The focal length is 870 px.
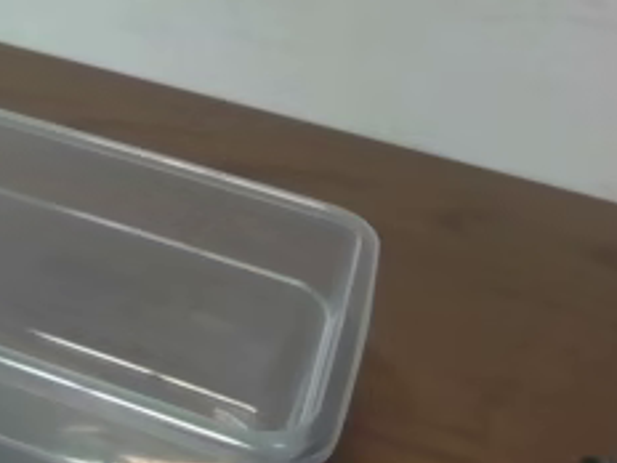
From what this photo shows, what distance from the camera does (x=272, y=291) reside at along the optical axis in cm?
33.7

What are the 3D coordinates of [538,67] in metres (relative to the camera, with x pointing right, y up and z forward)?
(0.142, 0.104, 0.584)

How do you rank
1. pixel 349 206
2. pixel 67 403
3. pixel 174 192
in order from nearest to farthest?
pixel 67 403, pixel 174 192, pixel 349 206

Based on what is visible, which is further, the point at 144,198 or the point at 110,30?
the point at 110,30

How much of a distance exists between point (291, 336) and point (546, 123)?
32.6 centimetres

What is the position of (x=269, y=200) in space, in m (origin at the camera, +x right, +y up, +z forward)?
(-0.015, 0.011, 0.317)

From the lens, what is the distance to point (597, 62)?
1.894ft

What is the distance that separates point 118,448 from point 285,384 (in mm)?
121

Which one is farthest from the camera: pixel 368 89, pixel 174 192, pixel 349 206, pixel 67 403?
pixel 368 89

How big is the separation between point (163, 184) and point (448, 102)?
0.318 meters

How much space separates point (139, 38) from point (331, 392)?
45.1cm

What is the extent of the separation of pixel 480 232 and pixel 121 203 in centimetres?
26.6

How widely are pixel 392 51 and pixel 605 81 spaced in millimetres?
131

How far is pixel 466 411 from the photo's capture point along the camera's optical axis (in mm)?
395

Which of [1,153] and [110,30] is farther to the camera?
[110,30]

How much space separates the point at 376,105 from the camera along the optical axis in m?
0.614

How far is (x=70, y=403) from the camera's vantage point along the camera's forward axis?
21.7 centimetres

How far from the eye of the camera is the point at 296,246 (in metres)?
0.322

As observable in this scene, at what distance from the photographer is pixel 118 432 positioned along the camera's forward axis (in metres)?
0.231

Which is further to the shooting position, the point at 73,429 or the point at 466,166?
the point at 466,166

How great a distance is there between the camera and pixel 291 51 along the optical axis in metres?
0.604

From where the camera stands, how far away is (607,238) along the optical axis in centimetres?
57.1

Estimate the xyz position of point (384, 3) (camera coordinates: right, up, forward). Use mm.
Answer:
(47, 148, 578)
